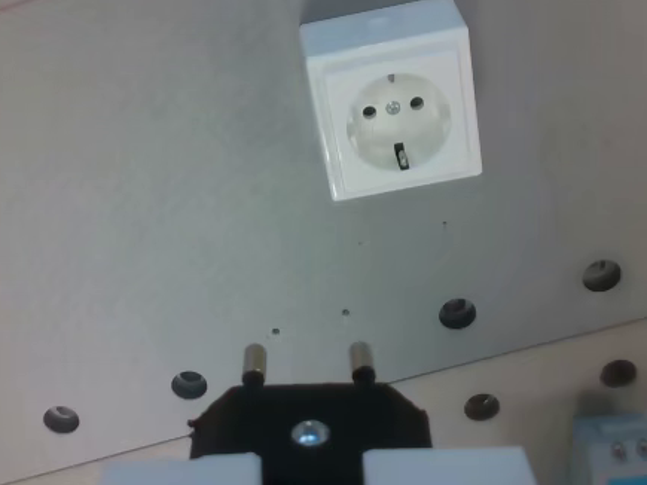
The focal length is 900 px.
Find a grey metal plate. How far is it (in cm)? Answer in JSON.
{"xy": [70, 201], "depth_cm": 41.1}
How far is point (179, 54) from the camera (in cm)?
38.1
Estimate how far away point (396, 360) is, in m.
0.456
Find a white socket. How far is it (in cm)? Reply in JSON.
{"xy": [387, 70], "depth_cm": 33.3}
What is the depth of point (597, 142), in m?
0.404
